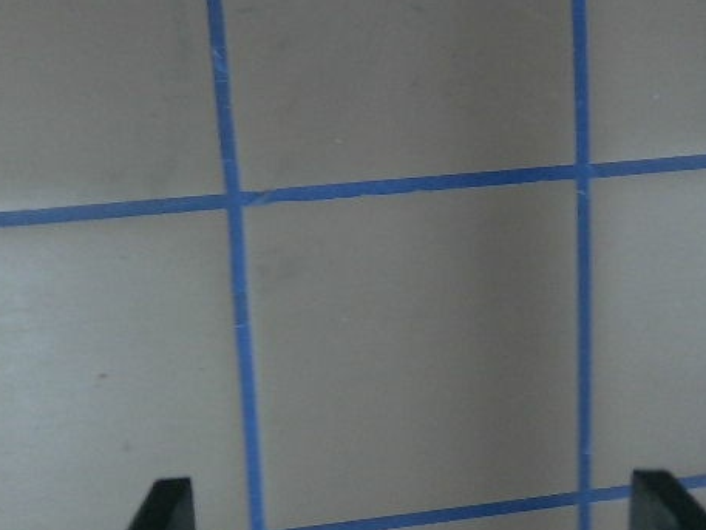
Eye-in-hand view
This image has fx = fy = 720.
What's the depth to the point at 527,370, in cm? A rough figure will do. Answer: ~51 centimetres
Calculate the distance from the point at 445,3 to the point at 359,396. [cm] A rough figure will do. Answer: ~27 centimetres
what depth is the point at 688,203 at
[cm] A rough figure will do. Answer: ~50 centimetres
